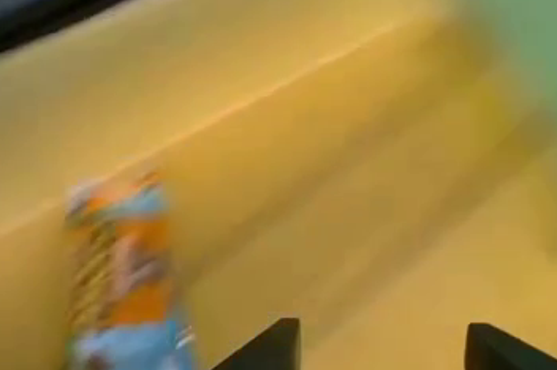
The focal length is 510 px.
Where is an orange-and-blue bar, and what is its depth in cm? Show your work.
Position in the image: (122, 312)
Endpoints: (67, 307), (179, 307)
Size in pixels = 179 - 67 = 112 px
True size: about 3.2 cm
Depth = focal length * true size / size in pixels = 510 * 3.2 / 112 = 14.6 cm
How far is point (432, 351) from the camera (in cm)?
20.3
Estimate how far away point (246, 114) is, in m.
0.196
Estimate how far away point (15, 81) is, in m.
0.172
